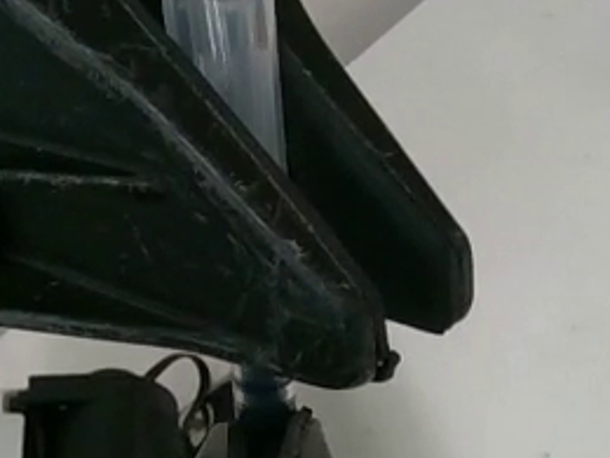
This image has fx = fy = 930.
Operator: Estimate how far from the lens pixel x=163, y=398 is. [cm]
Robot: Approximately 41.7cm
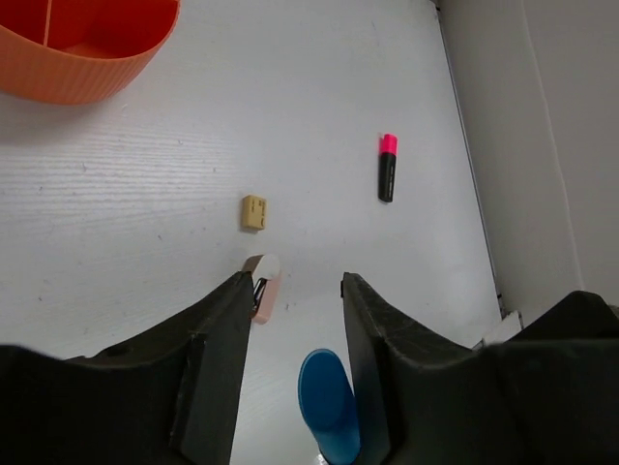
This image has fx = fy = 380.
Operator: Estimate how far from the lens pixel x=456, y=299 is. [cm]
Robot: Approximately 67.1cm
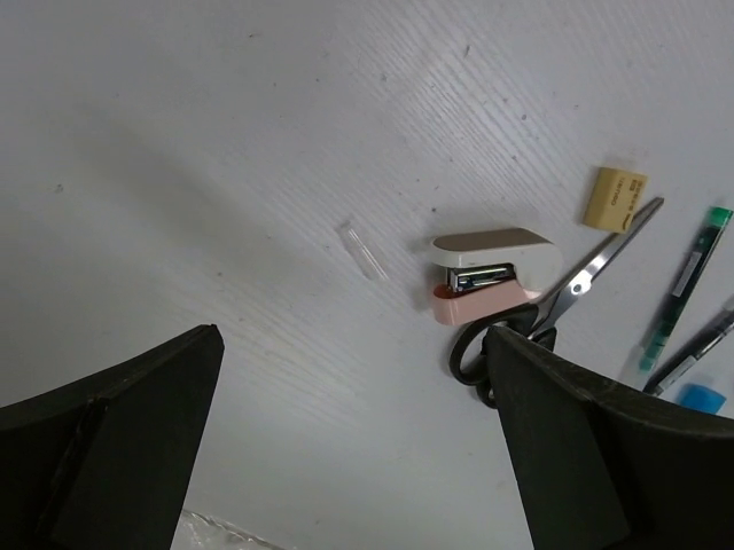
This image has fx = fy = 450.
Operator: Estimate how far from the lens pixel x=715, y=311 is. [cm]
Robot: Approximately 30.4cm
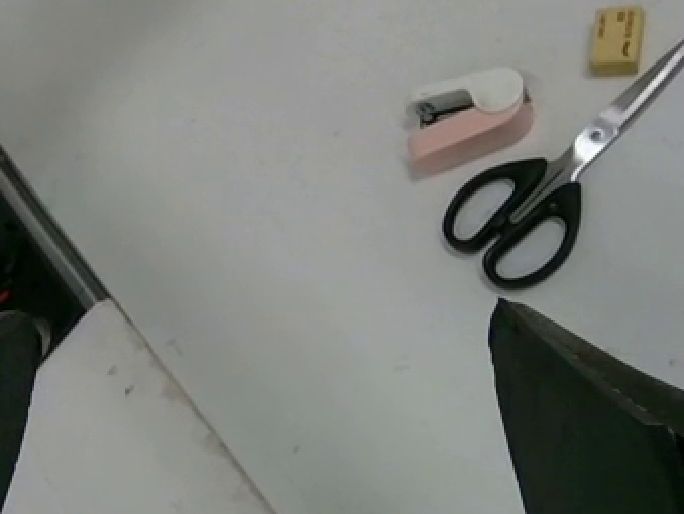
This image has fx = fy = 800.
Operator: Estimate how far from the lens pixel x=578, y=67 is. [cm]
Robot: Approximately 41.0cm
